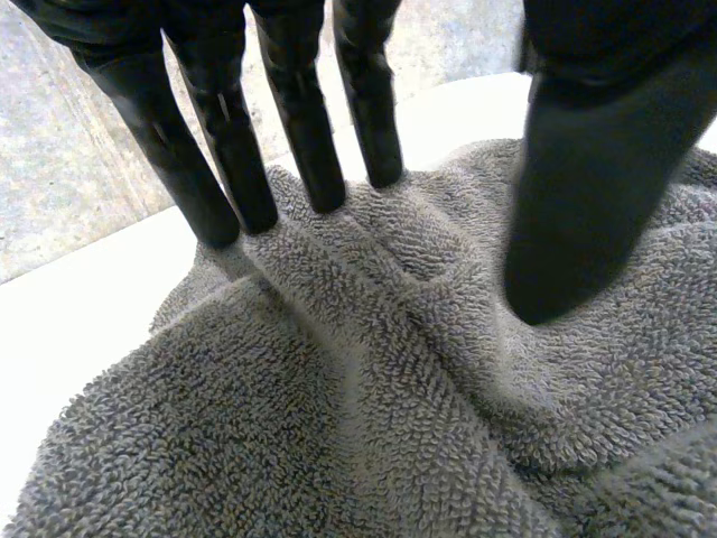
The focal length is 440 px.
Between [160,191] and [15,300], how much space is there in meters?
0.23

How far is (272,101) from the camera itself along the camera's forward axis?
68.9 cm

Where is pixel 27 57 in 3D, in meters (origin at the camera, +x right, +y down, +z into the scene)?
(-0.381, -0.247, 0.501)

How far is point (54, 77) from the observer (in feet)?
1.70

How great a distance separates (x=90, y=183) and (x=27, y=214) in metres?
0.08

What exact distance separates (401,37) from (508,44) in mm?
332

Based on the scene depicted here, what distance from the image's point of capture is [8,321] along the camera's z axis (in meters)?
0.41

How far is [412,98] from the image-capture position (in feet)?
2.80

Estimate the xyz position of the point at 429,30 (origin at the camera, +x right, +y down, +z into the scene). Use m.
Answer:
(0.137, -0.473, 0.853)

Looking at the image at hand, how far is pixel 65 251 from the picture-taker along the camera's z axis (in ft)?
1.84

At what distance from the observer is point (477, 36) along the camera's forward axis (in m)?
0.94

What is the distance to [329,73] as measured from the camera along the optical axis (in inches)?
29.01

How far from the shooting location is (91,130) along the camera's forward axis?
1.815ft

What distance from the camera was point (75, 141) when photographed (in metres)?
0.55

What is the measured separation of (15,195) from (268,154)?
337 millimetres

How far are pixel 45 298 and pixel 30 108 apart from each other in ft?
0.79

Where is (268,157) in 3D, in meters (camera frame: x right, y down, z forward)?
(-0.146, -0.185, 0.705)
